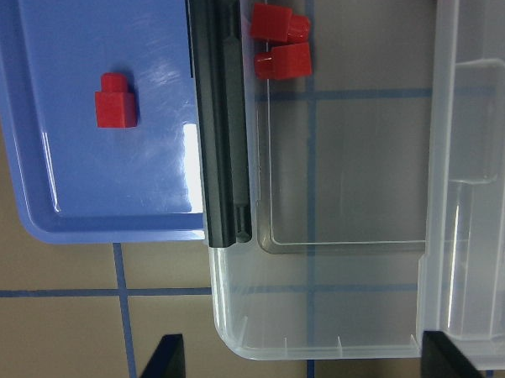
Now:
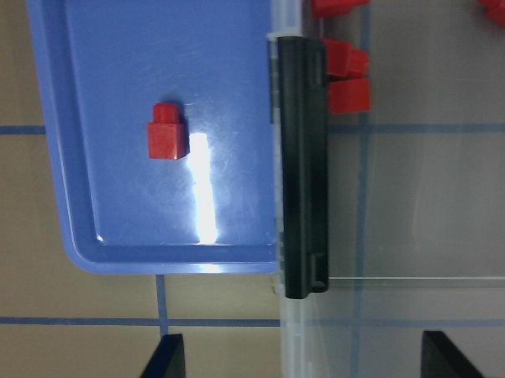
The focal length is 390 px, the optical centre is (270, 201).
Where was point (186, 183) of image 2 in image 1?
[139, 153]
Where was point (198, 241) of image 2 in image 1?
[153, 211]
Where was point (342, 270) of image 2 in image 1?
[295, 236]
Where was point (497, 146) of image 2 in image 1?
[440, 111]
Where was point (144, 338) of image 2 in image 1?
[104, 308]
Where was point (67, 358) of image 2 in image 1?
[31, 328]
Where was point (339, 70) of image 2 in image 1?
[279, 34]
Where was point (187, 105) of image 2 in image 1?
[137, 75]
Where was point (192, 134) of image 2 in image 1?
[142, 104]
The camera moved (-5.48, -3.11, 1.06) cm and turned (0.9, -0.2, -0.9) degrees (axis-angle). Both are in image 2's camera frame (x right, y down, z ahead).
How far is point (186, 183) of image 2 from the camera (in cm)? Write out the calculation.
Match in image 1: (139, 153)
Lens distortion: small
With the camera's turn undone = (139, 153) rotated by (-0.9, 0.2, 0.9) degrees = (141, 157)
Parallax in x = 141 - 186 = -45 px
Pixels from centre = 141 - 270 = -129 px
Depth = (focal length · move right - pixels from centre · move ahead) / parallax = (390 · (-5.48) - (-129) · 1.06) / (-45) = (-2137.2 - (-136.74)) / (-45) = -2000.46 / (-45) = 44.5 cm
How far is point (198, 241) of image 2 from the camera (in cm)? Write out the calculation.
Match in image 1: (153, 211)
Lens distortion: small
With the camera's turn undone = (153, 211) rotated by (-0.9, 0.2, 0.9) degrees = (154, 215)
Parallax in x = 154 - 198 = -44 px
Pixels from centre = 154 - 270 = -116 px
Depth = (focal length · move right - pixels from centre · move ahead) / parallax = (390 · (-5.48) - (-116) · 1.06) / (-44) = (-2137.2 - (-122.96)) / (-44) = -2014.24 / (-44) = 45.8 cm
